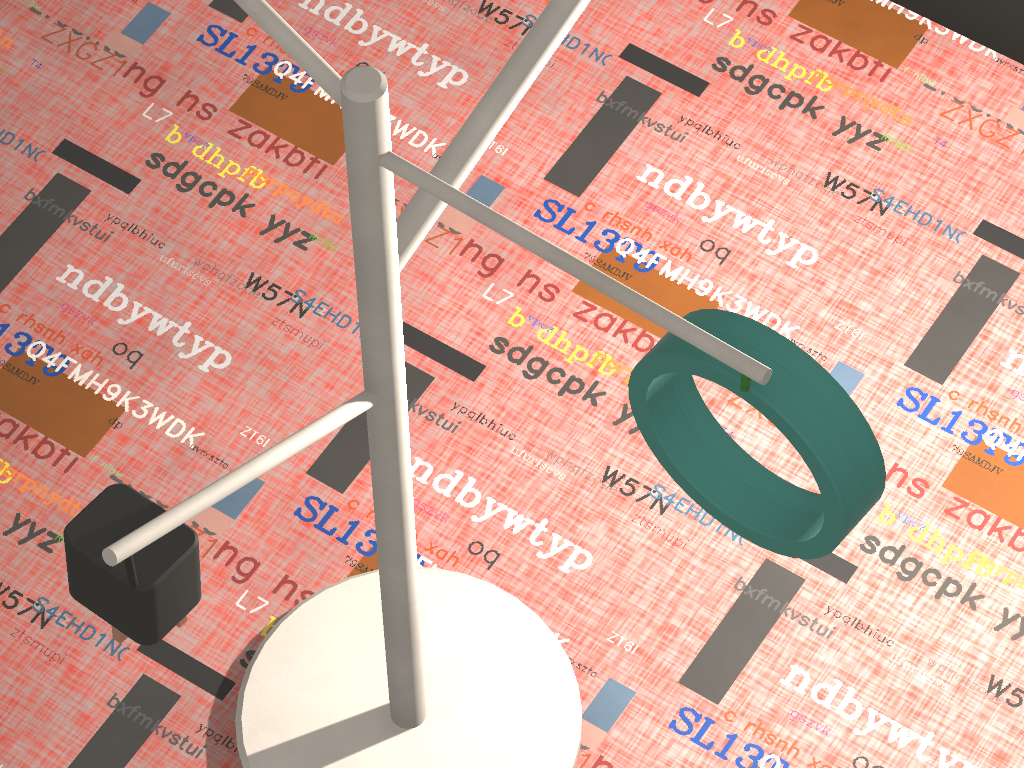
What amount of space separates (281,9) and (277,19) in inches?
23.84

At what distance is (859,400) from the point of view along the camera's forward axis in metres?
1.647

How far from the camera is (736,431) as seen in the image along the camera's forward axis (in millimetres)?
1638

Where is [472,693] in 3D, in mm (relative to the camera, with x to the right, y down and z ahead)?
(-17, 137, 1546)

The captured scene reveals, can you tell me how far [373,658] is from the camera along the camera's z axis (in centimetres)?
155.6

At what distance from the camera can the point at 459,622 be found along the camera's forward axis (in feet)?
5.138

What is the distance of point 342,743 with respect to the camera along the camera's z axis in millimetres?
1533

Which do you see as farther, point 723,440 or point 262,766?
point 262,766

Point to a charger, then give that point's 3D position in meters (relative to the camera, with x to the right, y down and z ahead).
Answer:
[153, 564], at (-0.127, 0.064, 1.240)

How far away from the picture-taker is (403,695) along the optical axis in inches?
59.50

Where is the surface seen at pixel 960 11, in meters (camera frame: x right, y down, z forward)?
(0.225, -0.187, 1.755)

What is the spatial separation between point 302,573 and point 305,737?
0.305 feet

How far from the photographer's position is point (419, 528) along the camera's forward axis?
63.39 inches

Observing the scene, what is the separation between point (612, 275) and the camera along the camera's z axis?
1.688m

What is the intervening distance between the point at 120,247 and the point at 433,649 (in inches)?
11.01

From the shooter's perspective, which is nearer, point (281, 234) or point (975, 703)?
point (975, 703)

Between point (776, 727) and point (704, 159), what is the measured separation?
0.317 m

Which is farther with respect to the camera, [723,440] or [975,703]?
[975,703]
